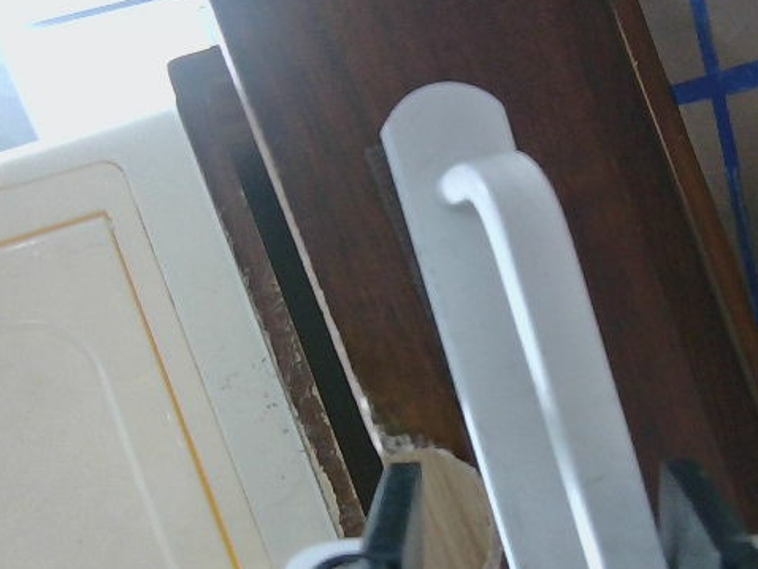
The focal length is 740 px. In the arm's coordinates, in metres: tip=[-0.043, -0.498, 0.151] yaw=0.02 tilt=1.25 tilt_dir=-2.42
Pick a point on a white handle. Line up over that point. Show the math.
White handle: at (527, 416)
Going straight down, the gripper lands at: (541, 486)
Offset right in the image ≈ -0.013 m
Offset up in the image ≈ 0.008 m
Image right, in the arm's axes = (cos(yaw), sin(yaw)) = (cos(0.02), sin(0.02)) = (1.000, 0.020)
Image up, in the arm's axes = (-sin(yaw), cos(yaw)) = (-0.020, 1.000)
Move = offset right × image right + offset up × image up = -0.013 × (1.000, 0.020) + 0.008 × (-0.020, 1.000) = (-0.013, 0.008) m
New position = tip + move = (-0.043, -0.498) + (-0.013, 0.008) = (-0.056, -0.490) m
Distance to move = √((-0.013)² + 0.008²) = 0.015 m
Lined up already (within 0.02 m)? 0.015 < 0.02, so yes
